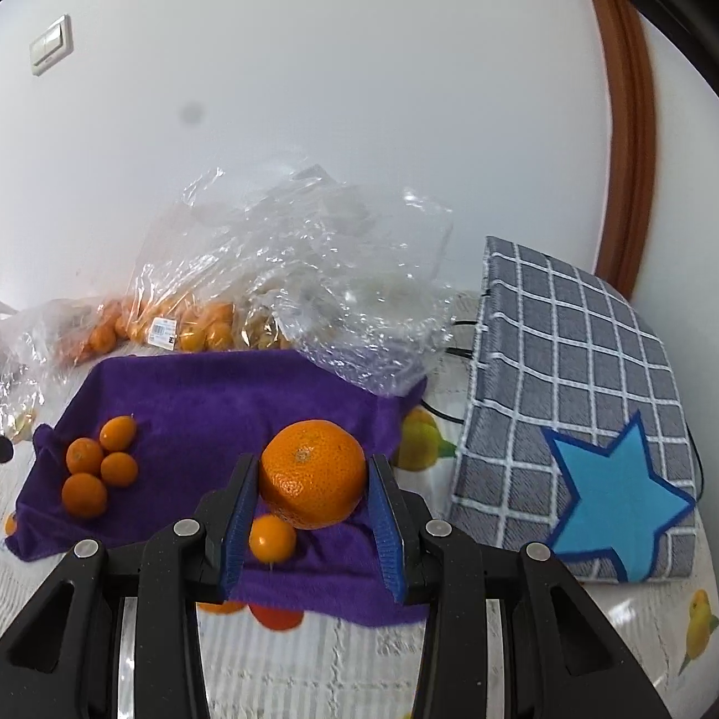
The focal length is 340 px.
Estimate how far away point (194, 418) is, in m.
0.32
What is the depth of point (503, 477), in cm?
21.2
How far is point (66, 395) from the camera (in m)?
0.38
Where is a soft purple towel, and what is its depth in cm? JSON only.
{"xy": [199, 410], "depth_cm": 32.5}
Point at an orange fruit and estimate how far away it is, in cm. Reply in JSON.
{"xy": [313, 470], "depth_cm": 10.8}
